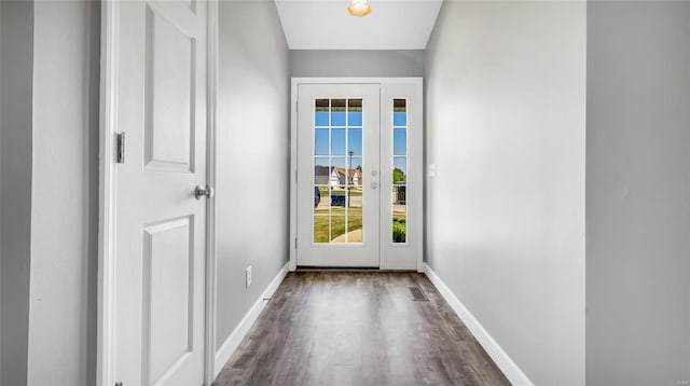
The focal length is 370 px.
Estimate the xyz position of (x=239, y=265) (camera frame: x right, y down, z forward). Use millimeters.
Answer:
(-596, 413, 2084)

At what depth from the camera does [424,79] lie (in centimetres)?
375

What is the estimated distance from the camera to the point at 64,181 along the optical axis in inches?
33.4

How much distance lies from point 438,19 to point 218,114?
7.69 feet

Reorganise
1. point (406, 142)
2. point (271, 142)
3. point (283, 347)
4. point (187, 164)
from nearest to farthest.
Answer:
point (187, 164), point (283, 347), point (271, 142), point (406, 142)

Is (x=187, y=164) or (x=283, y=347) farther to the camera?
(x=283, y=347)

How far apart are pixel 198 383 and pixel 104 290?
807mm

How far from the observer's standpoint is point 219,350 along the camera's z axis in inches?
67.9

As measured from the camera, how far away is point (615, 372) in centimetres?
112

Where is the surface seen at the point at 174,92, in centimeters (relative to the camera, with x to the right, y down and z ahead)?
(-63, -37, 136)

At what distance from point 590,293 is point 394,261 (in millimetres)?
2714

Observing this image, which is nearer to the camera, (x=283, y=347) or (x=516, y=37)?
(x=516, y=37)

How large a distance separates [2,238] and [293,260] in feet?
10.2

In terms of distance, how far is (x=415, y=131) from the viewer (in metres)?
3.76

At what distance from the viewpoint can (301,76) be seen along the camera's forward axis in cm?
381

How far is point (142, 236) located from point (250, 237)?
1180 millimetres

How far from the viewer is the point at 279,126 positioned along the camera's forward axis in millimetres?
3336

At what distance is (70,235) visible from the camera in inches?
34.4

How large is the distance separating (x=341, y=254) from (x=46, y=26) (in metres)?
3.26

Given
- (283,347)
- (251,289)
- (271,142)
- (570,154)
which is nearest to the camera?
(570,154)

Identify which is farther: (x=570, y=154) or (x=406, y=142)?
(x=406, y=142)

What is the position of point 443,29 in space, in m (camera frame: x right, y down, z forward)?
(0.81, -1.33, 3.00)

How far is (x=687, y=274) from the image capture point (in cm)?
109
